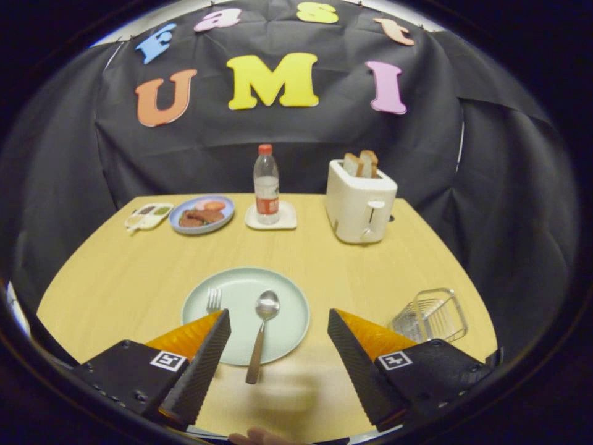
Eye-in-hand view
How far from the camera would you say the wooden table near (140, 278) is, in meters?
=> 0.332 m.
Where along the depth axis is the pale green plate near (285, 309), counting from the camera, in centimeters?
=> 30.4 cm.
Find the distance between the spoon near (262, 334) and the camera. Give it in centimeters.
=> 25.1 cm.
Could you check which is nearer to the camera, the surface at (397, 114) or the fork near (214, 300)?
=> The fork near (214, 300).
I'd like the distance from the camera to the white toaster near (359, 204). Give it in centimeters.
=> 41.0 cm.
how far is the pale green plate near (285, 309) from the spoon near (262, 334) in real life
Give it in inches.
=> 2.7 in.
